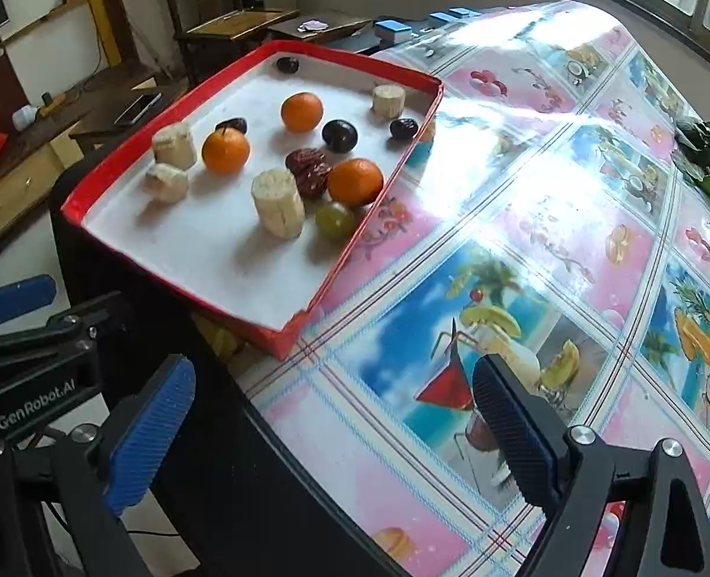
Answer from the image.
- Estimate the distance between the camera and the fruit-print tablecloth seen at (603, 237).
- From the viewpoint of this photo, the fruit-print tablecloth seen at (603, 237) is 245 mm away.
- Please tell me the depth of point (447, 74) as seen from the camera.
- The distance between the lens and point (447, 74) is 345 mm.
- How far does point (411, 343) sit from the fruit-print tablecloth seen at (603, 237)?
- The real-world distance between the fruit-print tablecloth seen at (603, 237) and point (411, 343) is approximately 189 mm.
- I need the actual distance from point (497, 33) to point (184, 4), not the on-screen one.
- The distance separating point (497, 33) and point (184, 4) is roughly 1574 mm.
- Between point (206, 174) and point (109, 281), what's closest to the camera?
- Of point (206, 174) and point (109, 281), the shallower in depth is point (109, 281).
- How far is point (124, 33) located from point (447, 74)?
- distance from point (124, 33) to point (447, 74) is roughly 1865 mm
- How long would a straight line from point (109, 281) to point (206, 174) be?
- The distance from point (109, 281) to point (206, 174) is 109 mm.
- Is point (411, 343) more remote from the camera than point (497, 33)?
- Nope
